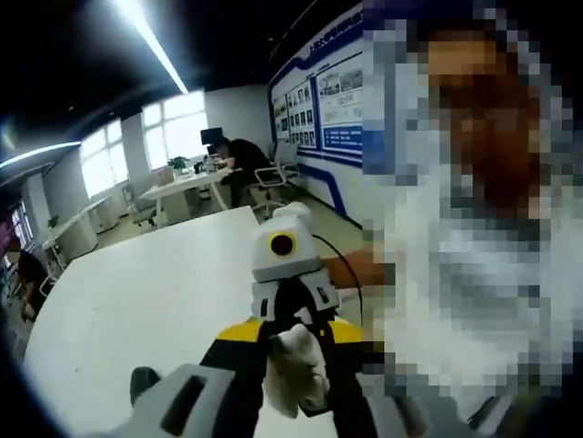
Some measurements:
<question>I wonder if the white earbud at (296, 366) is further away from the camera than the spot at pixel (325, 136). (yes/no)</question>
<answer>No.</answer>
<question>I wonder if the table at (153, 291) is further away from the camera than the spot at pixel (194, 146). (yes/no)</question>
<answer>No.</answer>
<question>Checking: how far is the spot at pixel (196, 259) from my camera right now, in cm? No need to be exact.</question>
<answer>51 cm.</answer>
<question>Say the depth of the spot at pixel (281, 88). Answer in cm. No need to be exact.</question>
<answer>311 cm.</answer>
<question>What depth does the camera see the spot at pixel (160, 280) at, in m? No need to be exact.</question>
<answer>0.43 m.</answer>
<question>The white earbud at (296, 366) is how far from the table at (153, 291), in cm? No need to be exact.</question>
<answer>47 cm.</answer>
